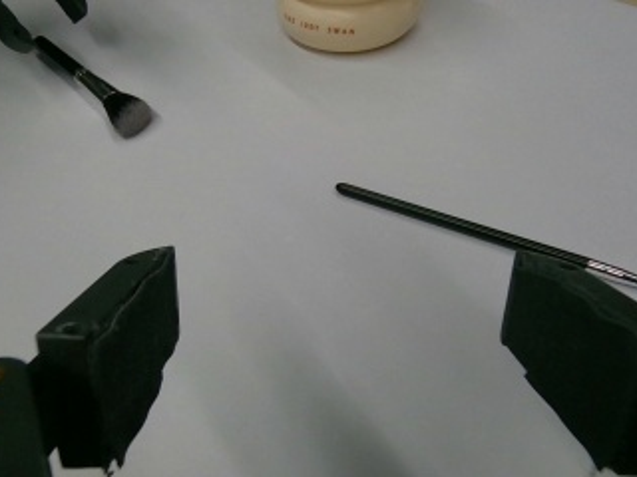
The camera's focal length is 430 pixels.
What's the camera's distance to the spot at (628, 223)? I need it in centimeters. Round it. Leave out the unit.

20

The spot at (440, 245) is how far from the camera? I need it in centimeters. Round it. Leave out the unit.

20

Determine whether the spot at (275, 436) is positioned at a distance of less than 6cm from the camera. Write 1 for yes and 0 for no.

0

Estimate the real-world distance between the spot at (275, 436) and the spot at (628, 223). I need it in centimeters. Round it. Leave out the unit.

18

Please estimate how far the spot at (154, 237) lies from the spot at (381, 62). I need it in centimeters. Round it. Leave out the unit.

19

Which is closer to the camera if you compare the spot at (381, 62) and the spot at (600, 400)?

spot at (600, 400)

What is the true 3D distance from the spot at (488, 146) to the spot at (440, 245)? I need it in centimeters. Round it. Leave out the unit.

7

